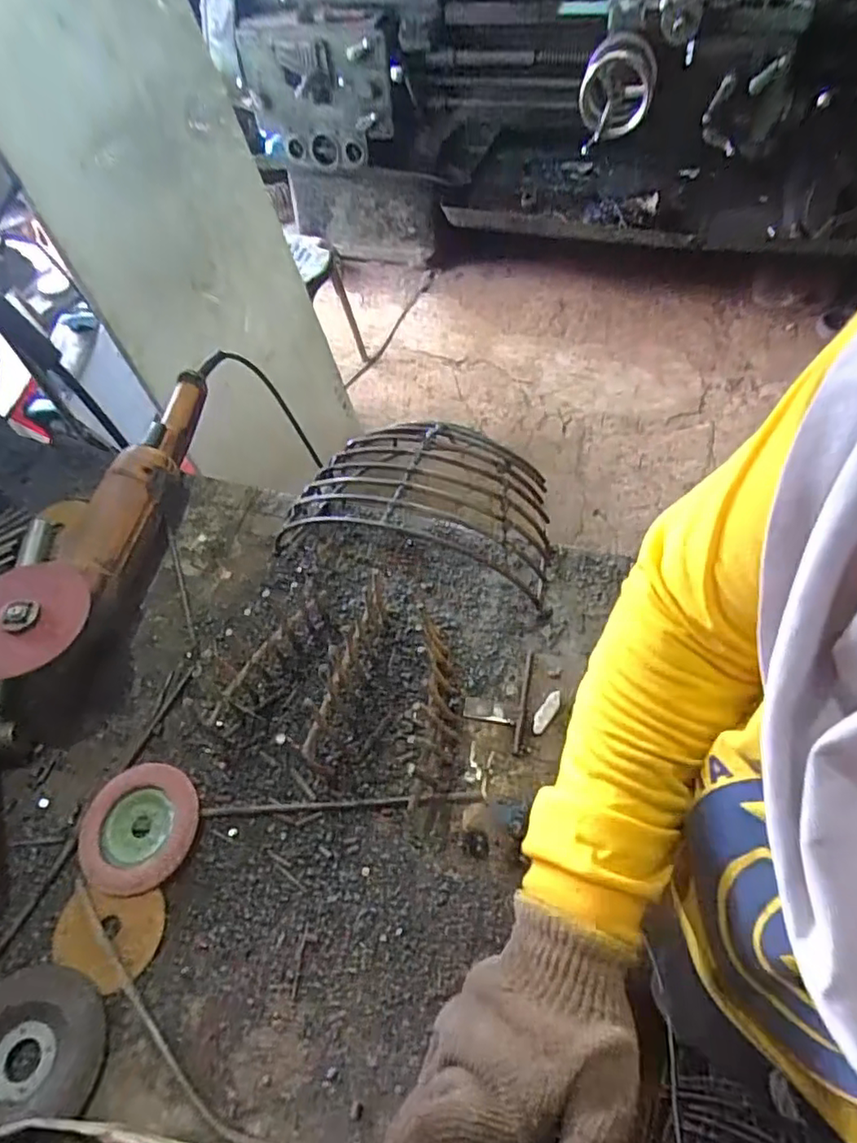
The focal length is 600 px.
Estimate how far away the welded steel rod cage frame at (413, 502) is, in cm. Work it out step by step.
Opposite edges: (294, 500), (551, 557)
Actual span ≈ 23.8 cm
Apparent span = √((551 − 294)² + (557 − 500)²) = 263 px
Distance from the camera = focal length × actual span ÷ apparent span = 600 × 23.8 ÷ 263 = 54.3 cm
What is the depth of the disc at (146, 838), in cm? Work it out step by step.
Opposite edges: (137, 764), (137, 896)
Actual span ≈ 9.9 cm
Apparent span = 896 − 764 = 132 px
Distance from the camera = focal length × actual span ÷ apparent span = 600 × 9.9 ÷ 132 = 45.0 cm
